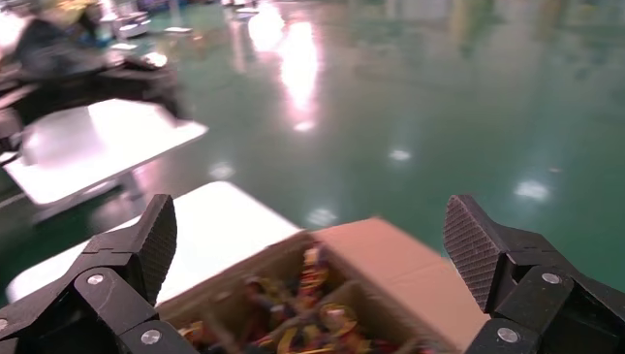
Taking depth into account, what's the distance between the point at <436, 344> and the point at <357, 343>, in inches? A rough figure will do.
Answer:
3 in
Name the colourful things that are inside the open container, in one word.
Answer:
Wires
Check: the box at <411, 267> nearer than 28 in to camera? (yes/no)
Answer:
yes
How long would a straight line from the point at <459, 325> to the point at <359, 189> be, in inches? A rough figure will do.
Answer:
68 in
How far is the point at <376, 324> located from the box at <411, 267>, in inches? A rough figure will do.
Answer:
4 in
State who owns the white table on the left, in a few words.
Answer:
Can't tell from the photo.
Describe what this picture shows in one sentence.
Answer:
Two black gripper fingers frame a blurry view of an open, divided cardboard box holding bundles of colourful wires, with white tabletops and a shiny green floor beyond.
